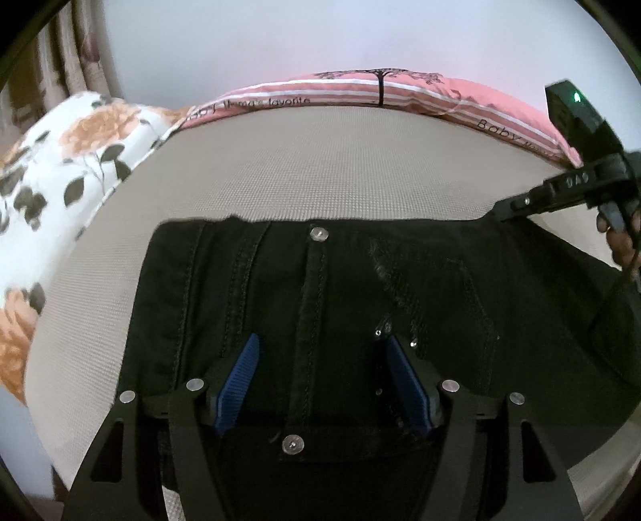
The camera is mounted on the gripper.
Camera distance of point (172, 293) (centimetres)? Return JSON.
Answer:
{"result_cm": 11}
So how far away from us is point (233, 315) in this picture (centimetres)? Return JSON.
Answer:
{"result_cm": 11}
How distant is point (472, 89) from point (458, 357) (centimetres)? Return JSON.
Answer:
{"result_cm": 44}
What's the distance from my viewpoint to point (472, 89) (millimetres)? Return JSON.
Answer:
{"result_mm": 284}
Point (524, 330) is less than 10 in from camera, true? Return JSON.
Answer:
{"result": true}
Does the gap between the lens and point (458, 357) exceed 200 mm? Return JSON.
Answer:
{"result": false}
